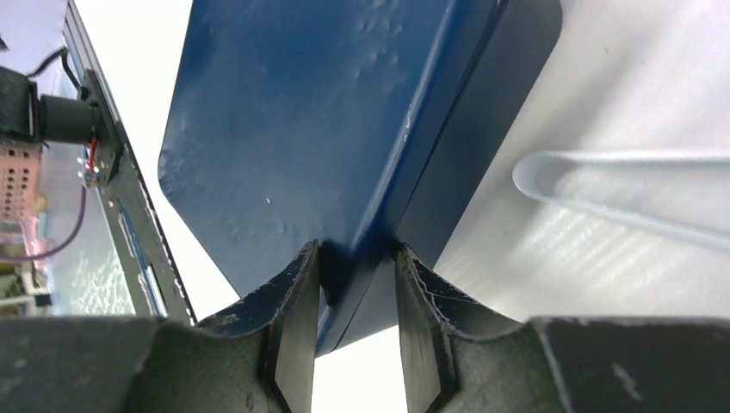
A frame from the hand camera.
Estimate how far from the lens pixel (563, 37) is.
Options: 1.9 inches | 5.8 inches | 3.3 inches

5.8 inches

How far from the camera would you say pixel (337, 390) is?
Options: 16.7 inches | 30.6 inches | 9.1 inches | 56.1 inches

9.1 inches

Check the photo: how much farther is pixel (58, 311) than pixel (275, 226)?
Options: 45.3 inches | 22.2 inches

22.2 inches

